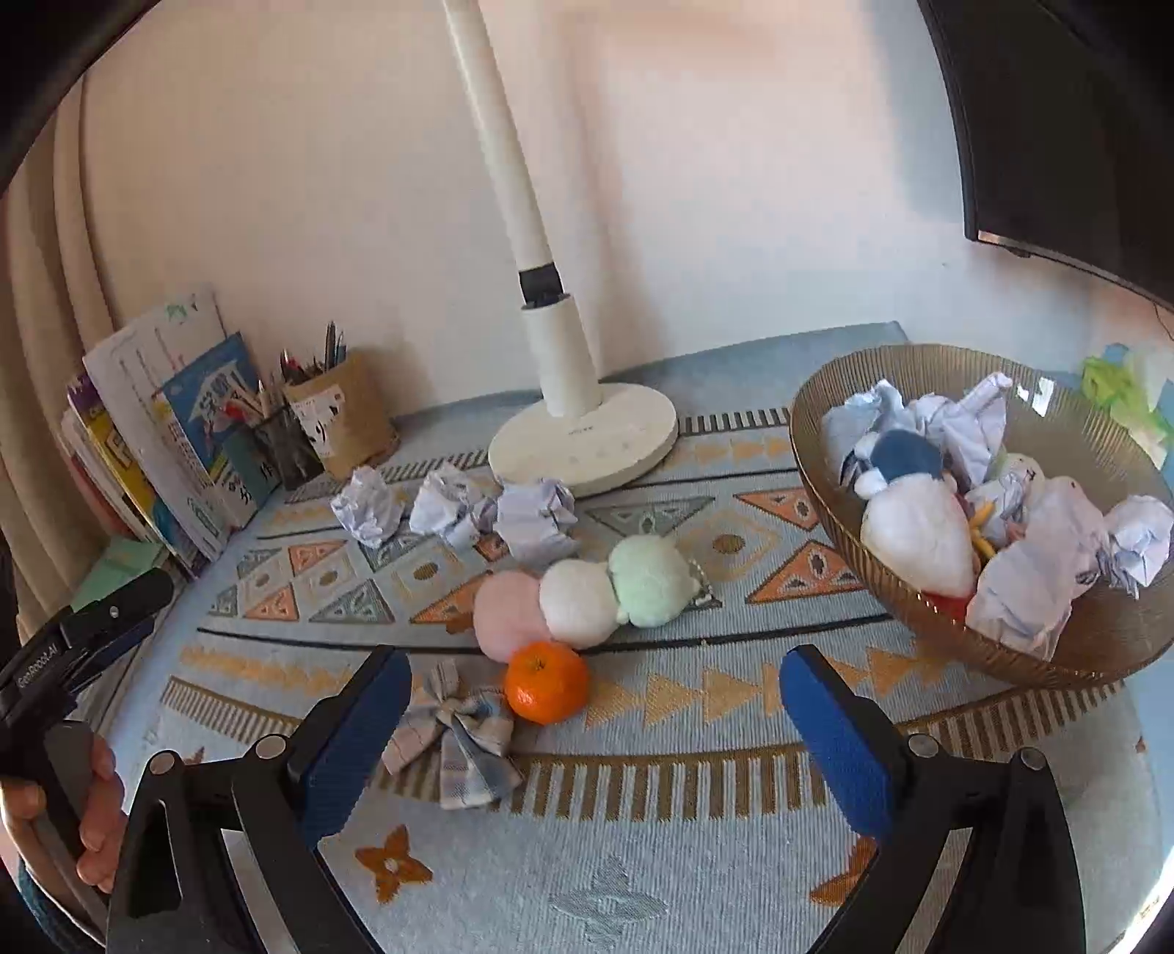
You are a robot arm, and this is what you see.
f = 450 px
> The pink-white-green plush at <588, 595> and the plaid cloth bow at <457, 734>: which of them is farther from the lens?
The pink-white-green plush is farther.
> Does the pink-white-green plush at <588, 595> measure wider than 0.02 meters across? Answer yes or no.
Yes
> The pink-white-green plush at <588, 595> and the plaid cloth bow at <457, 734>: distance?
It comes to 9.1 centimeters.
